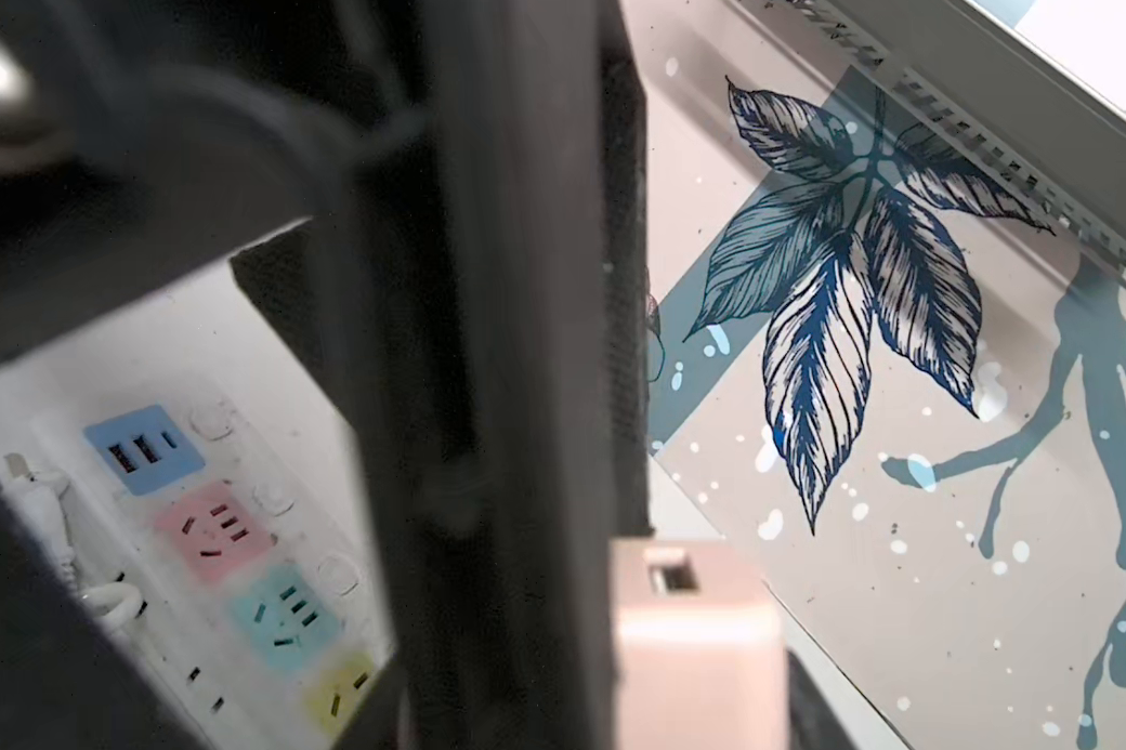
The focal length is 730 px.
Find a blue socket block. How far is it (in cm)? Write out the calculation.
Pixel: (145, 449)
Opposite edges: (128, 413), (162, 487)
Span in the image = √((162 − 128)² + (487 − 413)²) = 81 px
Real span ≈ 3.3 cm
Depth = focal length × real span / span in the image = 730 × 3.3 / 81 = 29.7 cm
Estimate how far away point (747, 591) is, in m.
0.078
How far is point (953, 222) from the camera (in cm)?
59.7
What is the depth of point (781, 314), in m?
0.650
